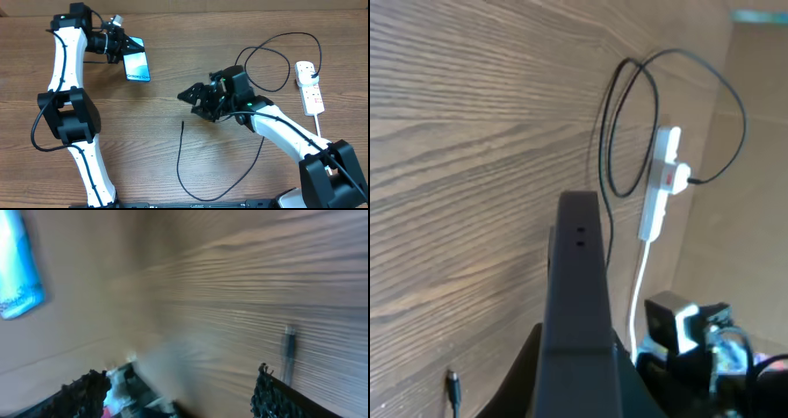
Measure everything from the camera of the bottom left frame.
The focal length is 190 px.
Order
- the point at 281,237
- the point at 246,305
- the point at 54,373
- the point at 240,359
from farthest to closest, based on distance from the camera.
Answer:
the point at 54,373 → the point at 240,359 → the point at 246,305 → the point at 281,237

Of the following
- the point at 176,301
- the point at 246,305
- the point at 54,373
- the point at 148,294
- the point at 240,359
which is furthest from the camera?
the point at 54,373

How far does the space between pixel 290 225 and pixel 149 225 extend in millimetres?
252

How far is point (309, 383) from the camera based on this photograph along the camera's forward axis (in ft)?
0.565

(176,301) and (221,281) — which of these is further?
(176,301)

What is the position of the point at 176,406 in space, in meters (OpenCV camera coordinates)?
(-0.015, 0.251, 0.502)

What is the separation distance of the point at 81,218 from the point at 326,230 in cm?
88.3

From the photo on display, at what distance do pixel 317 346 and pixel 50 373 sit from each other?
936 millimetres

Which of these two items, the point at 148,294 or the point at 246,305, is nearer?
the point at 246,305

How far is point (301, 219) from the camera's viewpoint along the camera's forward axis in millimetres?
139

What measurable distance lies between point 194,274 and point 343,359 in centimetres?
18.7

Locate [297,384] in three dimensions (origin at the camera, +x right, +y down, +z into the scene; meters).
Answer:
(0.113, 0.070, 0.183)

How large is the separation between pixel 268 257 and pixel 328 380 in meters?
0.117

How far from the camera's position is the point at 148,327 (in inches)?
19.93

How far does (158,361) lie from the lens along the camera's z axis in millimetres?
513

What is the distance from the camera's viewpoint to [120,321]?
0.773m

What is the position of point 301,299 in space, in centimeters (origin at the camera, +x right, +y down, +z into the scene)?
(10.1, -1.2, 15.6)

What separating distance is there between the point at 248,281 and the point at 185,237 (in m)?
0.118

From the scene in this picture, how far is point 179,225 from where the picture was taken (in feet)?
0.857

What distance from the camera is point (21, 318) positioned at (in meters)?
0.708

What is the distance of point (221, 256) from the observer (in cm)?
21.6

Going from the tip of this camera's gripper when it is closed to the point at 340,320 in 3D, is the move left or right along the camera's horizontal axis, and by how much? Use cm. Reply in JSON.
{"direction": "right", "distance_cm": 11.8}

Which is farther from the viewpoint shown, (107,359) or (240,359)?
(107,359)

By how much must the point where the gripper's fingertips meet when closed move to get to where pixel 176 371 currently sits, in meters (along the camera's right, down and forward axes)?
(-0.013, 0.101, 0.338)

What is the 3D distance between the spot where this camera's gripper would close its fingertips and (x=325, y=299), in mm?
128

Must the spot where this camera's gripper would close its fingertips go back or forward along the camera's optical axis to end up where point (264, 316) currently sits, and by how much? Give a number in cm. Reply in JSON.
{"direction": "forward", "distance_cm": 9.7}

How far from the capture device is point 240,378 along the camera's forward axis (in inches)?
9.90
